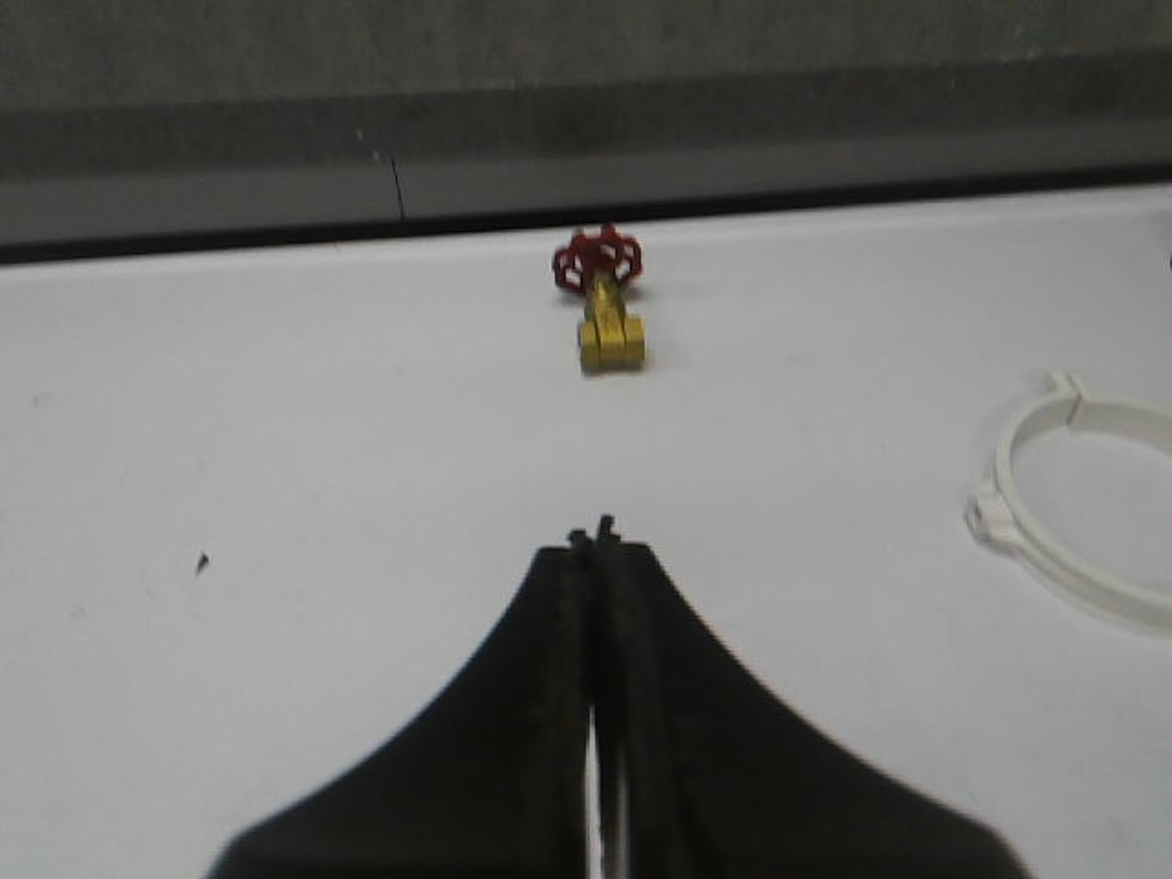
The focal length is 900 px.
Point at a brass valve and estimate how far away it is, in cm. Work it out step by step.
Location: (596, 266)
Opposite edges: (595, 237), (604, 371)
Size in pixels = √((604 − 595)² + (371 − 237)²) = 134 px
Physical size ≈ 7.4 cm
Distance from the camera = focal length × physical size / size in pixels = 900 × 7.4 / 134 = 49.7 cm
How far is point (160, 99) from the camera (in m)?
0.495
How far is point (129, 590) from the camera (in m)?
0.390
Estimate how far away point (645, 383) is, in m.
0.479
